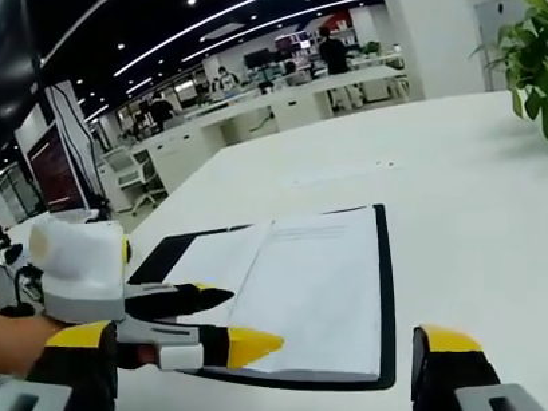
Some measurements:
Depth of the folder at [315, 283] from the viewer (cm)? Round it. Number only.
34
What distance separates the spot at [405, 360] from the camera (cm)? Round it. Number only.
22
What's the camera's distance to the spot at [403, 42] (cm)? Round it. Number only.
234
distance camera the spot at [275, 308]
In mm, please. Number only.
326
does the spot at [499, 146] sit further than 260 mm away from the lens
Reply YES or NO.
YES.
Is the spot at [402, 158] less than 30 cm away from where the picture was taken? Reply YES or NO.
NO.
